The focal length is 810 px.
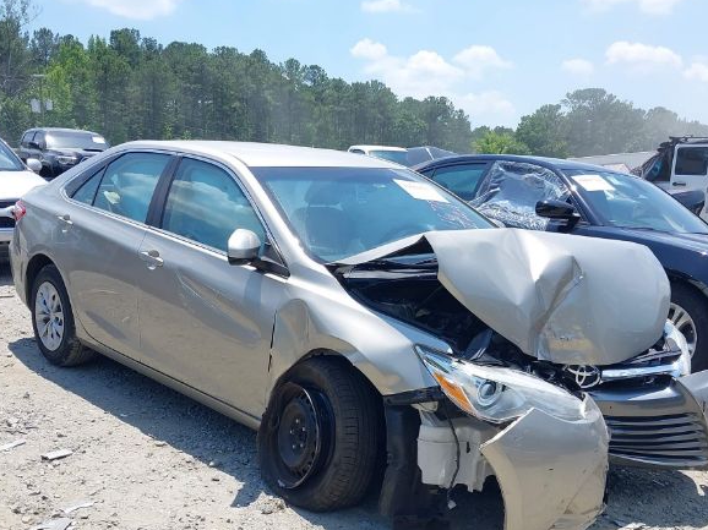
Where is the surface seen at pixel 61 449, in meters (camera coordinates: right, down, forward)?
(-1.60, 1.01, 4.38)

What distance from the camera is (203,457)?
4.35m

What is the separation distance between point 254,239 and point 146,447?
55.7 inches

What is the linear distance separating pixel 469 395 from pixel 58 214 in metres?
3.66

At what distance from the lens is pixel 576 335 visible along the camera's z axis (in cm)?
334

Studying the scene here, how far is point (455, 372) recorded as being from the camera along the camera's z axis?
3210mm

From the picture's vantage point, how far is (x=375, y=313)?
3621mm

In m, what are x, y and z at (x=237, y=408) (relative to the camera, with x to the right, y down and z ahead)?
(-0.61, 0.74, 4.17)

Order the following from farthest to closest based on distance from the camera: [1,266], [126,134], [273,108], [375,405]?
[273,108] → [126,134] → [1,266] → [375,405]

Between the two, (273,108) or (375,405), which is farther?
(273,108)

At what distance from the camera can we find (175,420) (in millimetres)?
4892

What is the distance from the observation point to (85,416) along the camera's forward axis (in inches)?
193

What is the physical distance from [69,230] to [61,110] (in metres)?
50.9

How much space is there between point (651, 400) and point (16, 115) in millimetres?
52323

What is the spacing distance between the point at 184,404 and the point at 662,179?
472 inches

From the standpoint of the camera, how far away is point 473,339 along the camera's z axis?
11.5 feet

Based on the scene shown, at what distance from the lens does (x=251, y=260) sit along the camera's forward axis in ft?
13.0

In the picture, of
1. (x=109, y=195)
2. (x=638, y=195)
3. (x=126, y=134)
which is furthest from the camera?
(x=126, y=134)

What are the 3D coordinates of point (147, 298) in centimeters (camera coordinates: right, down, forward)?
(-120, 19, 470)

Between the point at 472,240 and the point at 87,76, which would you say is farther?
the point at 87,76

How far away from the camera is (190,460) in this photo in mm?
4296

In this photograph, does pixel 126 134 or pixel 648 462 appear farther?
pixel 126 134

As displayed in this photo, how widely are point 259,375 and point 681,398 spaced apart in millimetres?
2048
